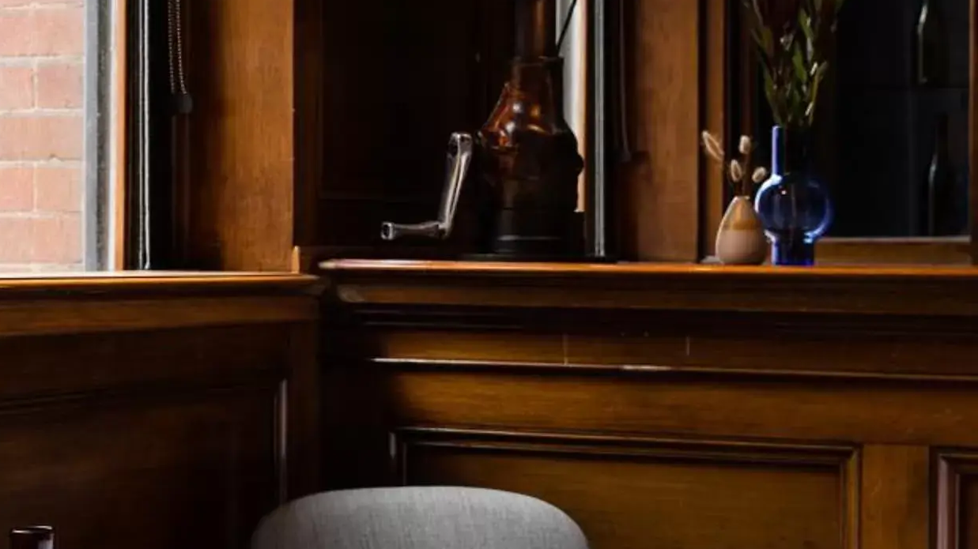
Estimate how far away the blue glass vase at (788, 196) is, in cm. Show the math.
Edges: (772, 127), (814, 259)
Real span: about 22.1 cm
Span in the image = sqrt((814 - 772)^2 + (259 - 127)^2) = 139 px
Focal length: about 2180 px
Depth = focal length * real span / span in the image = 2180 * 22.1 / 139 = 346.6 cm
